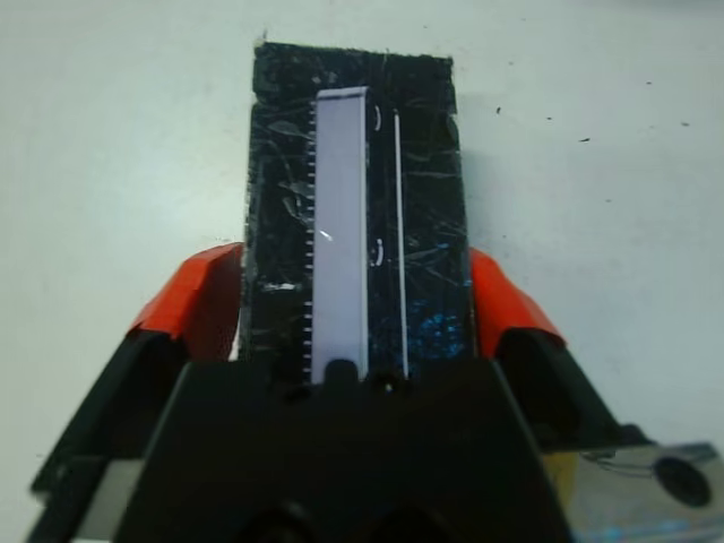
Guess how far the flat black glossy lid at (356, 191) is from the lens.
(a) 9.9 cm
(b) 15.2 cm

(a) 9.9 cm

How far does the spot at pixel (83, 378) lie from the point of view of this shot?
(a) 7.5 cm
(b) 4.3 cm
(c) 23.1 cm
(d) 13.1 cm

(d) 13.1 cm

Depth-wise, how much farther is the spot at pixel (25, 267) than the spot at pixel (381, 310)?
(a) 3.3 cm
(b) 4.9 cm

(b) 4.9 cm

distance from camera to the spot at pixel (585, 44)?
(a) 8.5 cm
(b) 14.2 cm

(b) 14.2 cm

